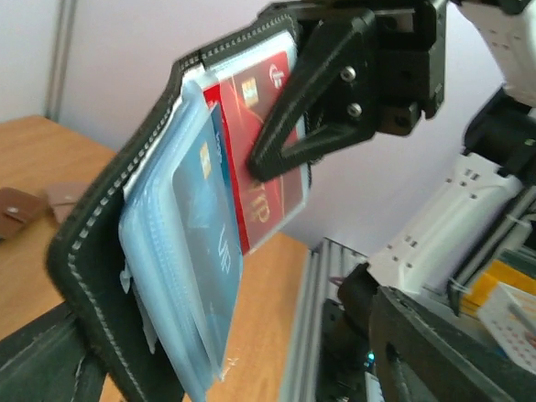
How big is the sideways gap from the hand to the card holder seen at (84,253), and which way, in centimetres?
Estimate: 3.3cm to the left.
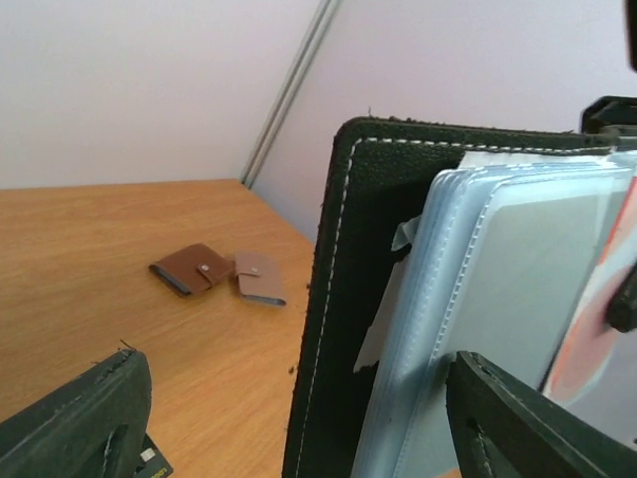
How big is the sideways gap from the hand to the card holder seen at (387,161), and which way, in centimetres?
Estimate: 1.6cm to the right.
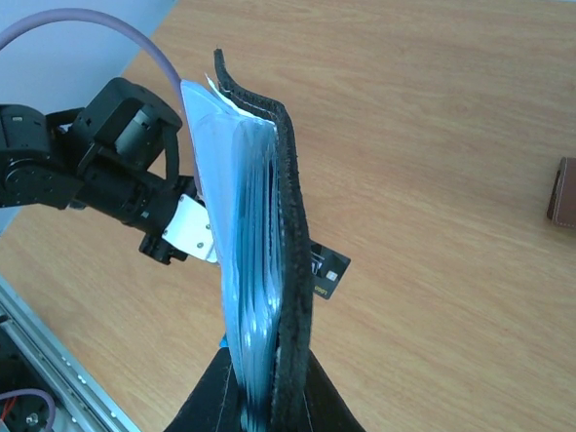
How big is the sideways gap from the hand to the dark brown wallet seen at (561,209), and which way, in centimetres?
Estimate: 28.1cm to the right.
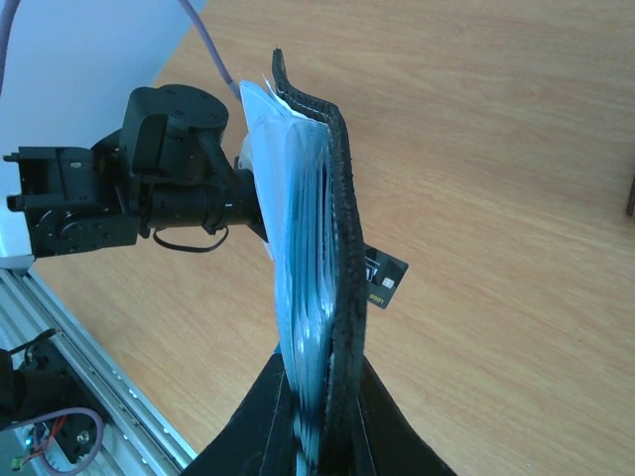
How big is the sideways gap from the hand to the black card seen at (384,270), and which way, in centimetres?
Estimate: 7.1cm to the right.
